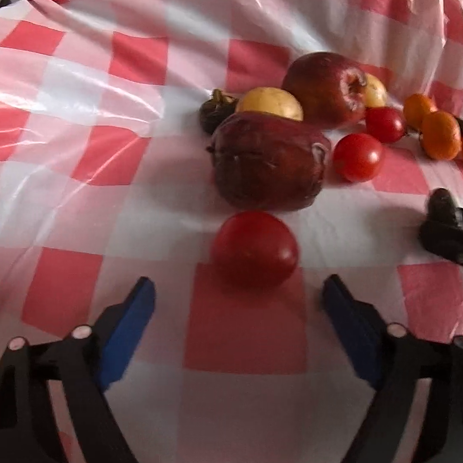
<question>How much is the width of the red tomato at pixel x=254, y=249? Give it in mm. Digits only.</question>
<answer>38</answer>
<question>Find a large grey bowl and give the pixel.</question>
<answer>can't see any large grey bowl</answer>
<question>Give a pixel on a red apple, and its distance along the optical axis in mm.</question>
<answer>x=328, y=89, 151 mm</answer>
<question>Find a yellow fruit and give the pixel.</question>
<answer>x=270, y=103</answer>
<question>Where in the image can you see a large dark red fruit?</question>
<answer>x=267, y=161</answer>
